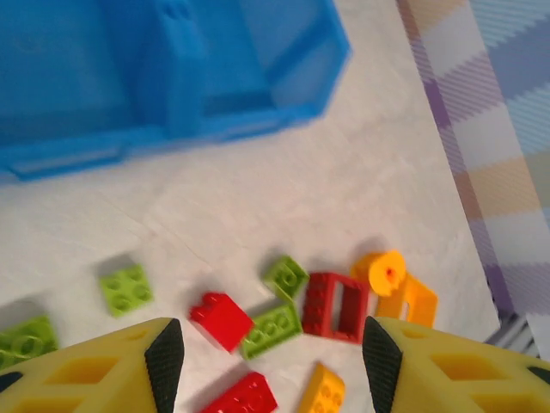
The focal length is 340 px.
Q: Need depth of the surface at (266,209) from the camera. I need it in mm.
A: 349 millimetres
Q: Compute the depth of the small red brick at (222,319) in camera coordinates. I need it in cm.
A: 27.0 centimetres
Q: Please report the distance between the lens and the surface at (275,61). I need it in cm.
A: 35.9 centimetres
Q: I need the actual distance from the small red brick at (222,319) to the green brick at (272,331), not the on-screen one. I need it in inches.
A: 2.6 inches
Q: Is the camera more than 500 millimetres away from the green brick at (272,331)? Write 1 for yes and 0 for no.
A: 0
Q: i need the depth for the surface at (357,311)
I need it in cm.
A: 34.8 centimetres
